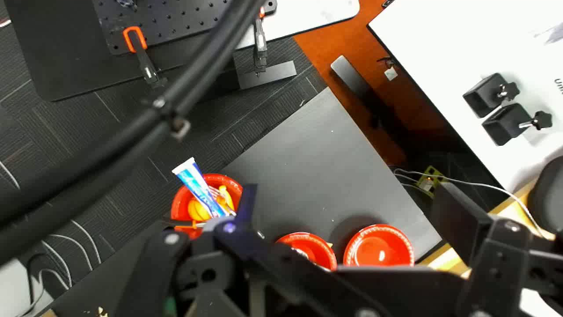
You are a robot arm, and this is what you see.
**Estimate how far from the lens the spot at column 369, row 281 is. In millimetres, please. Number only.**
91

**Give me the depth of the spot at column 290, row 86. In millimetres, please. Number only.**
1519

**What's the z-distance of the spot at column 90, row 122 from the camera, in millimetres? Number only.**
1407

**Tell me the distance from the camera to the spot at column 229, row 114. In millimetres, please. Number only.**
1494

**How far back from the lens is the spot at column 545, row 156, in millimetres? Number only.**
982

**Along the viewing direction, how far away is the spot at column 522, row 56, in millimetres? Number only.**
947

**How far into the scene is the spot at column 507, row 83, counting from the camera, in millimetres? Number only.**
875

